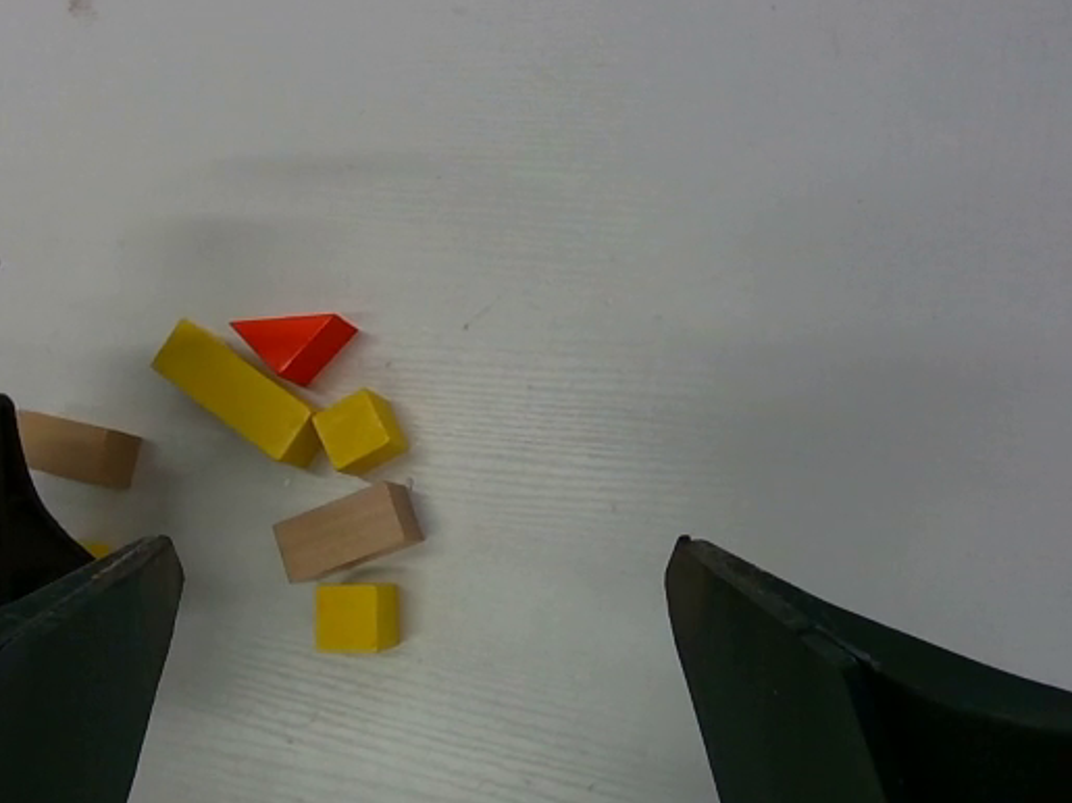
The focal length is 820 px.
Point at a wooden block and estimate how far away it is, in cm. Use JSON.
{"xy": [371, 523], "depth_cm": 30.7}
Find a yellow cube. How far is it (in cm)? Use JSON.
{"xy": [356, 616], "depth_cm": 30.3}
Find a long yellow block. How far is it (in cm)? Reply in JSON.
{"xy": [196, 360], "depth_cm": 33.8}
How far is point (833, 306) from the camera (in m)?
0.294
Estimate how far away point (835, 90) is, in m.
0.304
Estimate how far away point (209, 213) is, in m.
0.373
